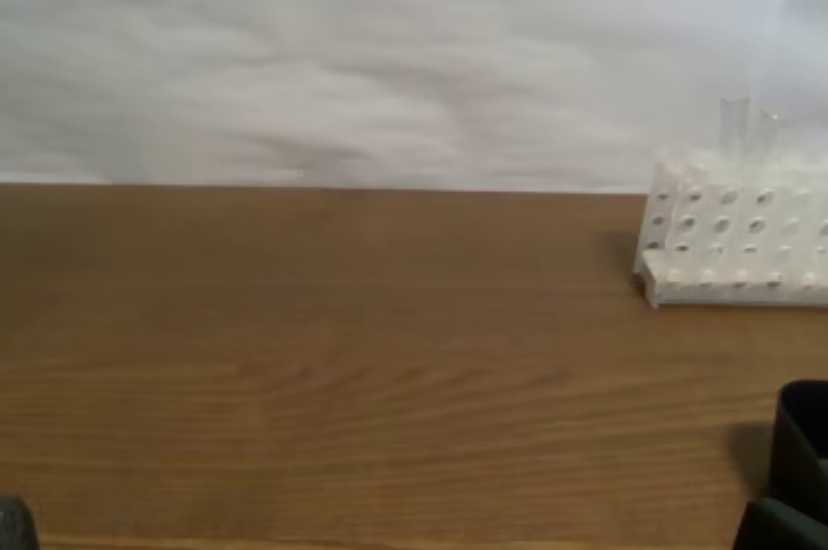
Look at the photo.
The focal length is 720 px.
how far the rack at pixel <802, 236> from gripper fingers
About 17.3 inches from the rack at pixel <802, 236>.

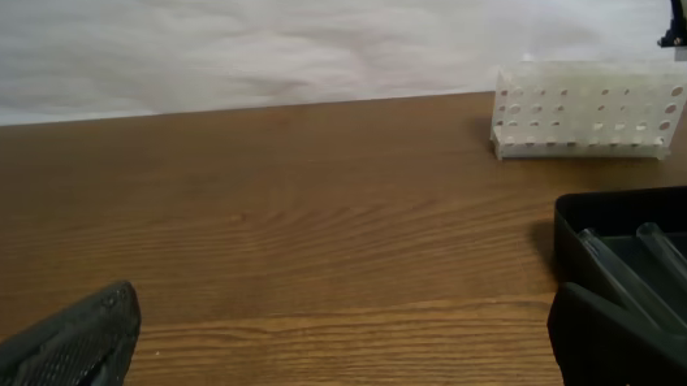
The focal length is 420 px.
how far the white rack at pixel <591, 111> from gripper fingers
About 17.6 inches from the white rack at pixel <591, 111>.

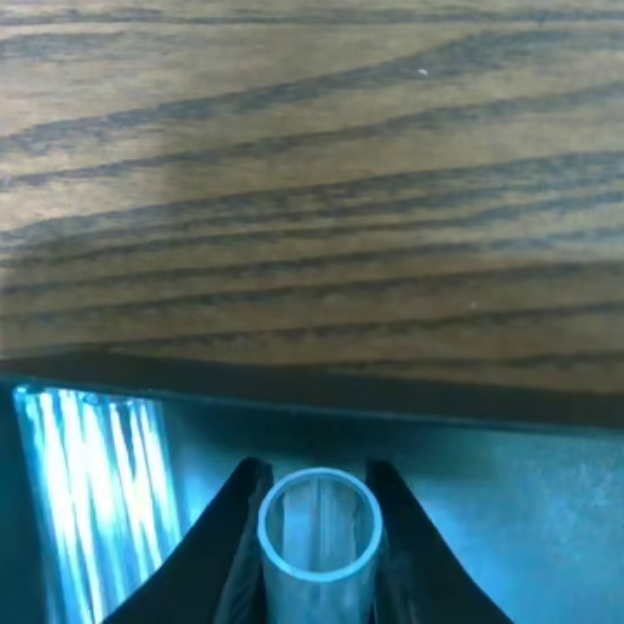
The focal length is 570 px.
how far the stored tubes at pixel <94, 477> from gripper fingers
About 2.6 inches from the stored tubes at pixel <94, 477>.

